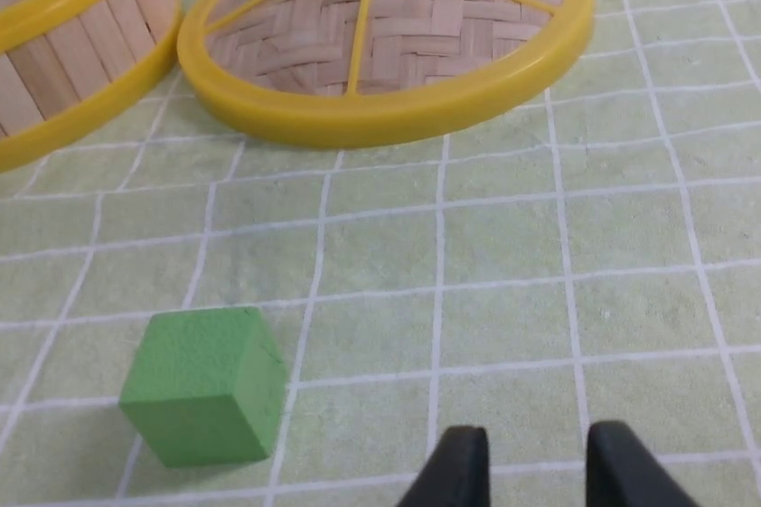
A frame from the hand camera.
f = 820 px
To pick up the green cube, how wide is it across?
a. 8.0 centimeters
b. 5.3 centimeters
b
How far away from the viewer does the green cube sit?
a. 23.7 centimeters
b. 35.9 centimeters
a
